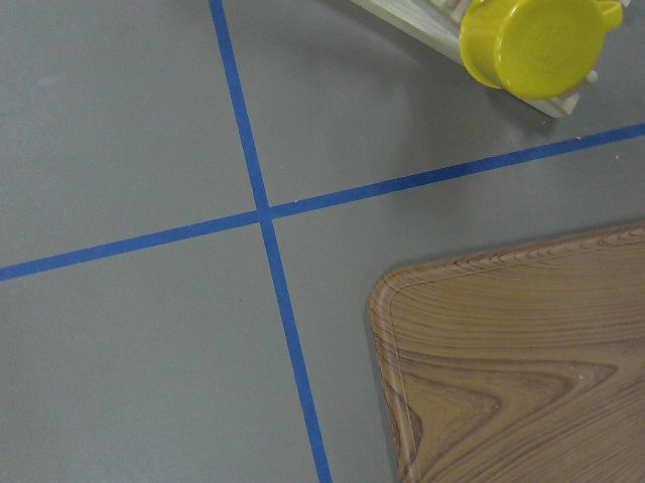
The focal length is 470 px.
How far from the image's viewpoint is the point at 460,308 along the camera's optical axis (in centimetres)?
36.4

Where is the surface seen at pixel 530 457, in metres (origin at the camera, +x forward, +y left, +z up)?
(0.364, -0.162, -0.167)

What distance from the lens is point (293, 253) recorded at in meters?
0.38

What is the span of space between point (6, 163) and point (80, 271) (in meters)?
0.10

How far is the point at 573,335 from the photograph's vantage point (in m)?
0.37

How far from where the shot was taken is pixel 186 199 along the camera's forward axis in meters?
0.37

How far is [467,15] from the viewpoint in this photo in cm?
33.2

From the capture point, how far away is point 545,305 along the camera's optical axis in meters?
0.37

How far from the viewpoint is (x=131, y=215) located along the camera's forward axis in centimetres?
37.1

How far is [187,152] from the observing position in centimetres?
37.3

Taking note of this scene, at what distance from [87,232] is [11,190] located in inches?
2.69

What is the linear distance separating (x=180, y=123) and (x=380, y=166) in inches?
6.44

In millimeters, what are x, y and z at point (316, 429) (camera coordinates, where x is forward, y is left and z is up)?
(372, 4, -148)

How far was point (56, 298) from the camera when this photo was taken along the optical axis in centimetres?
36.8

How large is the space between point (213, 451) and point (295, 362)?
0.312 ft

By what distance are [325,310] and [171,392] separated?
0.14 m

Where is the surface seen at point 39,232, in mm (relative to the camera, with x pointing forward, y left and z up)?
(368, 223, 8)

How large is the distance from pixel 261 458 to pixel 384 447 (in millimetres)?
98
